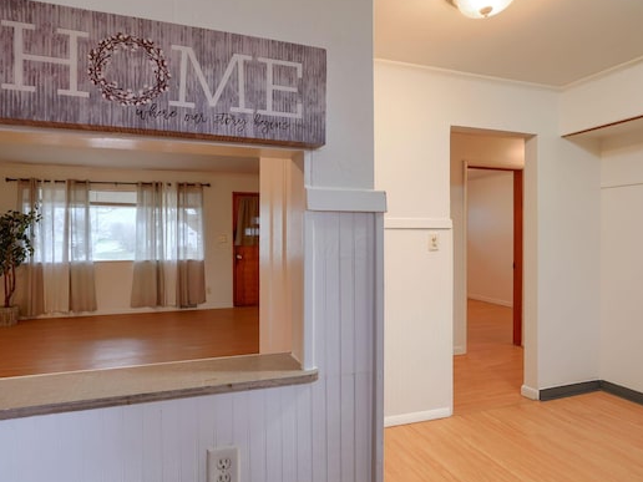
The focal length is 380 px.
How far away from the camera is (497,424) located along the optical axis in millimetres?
2517

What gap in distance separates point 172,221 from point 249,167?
4.86ft

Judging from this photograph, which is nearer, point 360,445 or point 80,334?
point 360,445

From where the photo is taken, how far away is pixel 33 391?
0.94m

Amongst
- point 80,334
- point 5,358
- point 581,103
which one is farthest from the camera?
point 80,334

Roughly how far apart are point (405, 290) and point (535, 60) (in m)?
1.62

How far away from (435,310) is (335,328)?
156 centimetres

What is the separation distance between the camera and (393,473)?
1.96 m

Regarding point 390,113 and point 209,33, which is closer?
point 209,33

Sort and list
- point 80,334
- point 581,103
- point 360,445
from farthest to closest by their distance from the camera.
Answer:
point 80,334, point 581,103, point 360,445

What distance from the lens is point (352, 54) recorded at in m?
1.19

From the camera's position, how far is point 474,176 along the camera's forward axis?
280 inches

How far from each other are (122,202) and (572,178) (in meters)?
5.52

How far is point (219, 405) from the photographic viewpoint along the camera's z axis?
1049 millimetres

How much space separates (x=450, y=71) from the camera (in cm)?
259

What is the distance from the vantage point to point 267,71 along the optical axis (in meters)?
1.05

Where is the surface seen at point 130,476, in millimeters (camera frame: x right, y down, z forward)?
(-505, 620, 959)

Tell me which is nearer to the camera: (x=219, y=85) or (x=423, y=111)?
(x=219, y=85)

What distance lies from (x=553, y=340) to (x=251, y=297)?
466 centimetres

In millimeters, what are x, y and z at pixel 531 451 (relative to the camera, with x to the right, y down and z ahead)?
(1155, 1168, 2199)

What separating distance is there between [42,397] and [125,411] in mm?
203

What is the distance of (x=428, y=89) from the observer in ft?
8.39

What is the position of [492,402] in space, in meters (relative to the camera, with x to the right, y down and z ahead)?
(1.22, 1.17, 2.84)
